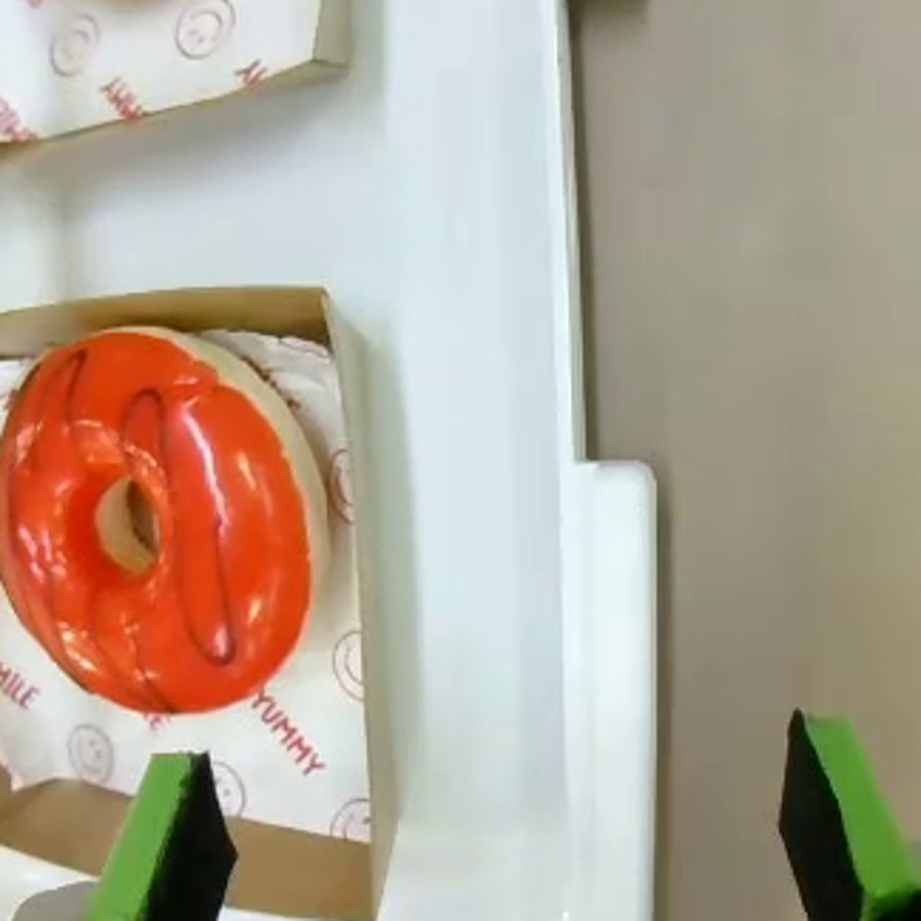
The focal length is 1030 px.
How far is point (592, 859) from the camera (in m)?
0.201
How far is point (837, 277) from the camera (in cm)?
20.2
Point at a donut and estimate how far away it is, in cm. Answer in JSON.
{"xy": [157, 493], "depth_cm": 22.0}
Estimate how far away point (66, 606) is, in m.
0.232
